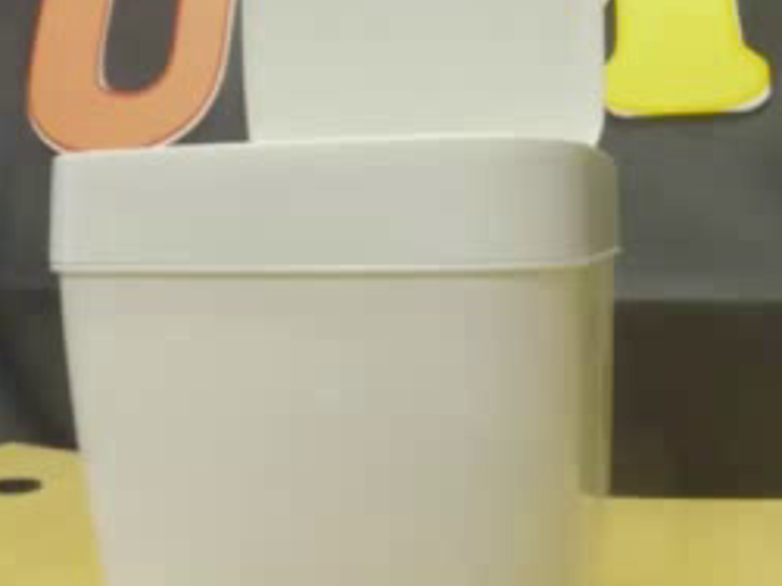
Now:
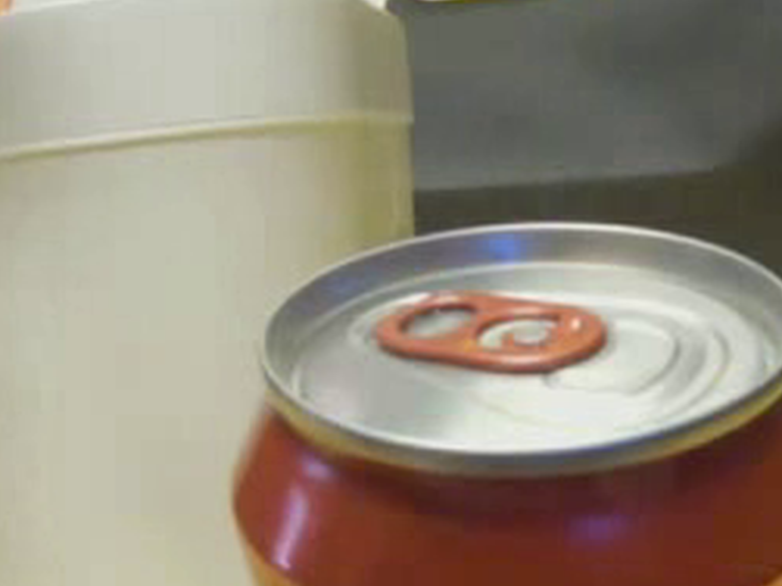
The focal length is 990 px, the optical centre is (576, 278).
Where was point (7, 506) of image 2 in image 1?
[220, 581]
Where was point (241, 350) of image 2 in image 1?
[460, 470]
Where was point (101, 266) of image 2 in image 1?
[340, 383]
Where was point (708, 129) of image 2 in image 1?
out of view
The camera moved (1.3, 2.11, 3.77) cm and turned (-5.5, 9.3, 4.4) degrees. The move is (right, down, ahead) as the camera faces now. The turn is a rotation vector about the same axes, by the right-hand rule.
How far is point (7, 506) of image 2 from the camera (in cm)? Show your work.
Same point in image 1: (220, 581)
Lens distortion: too large to triangulate
Depth ≈ 28.3 cm
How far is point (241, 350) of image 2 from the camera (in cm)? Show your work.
Same point in image 1: (460, 470)
Lens distortion: too large to triangulate
Depth ≈ 28.2 cm
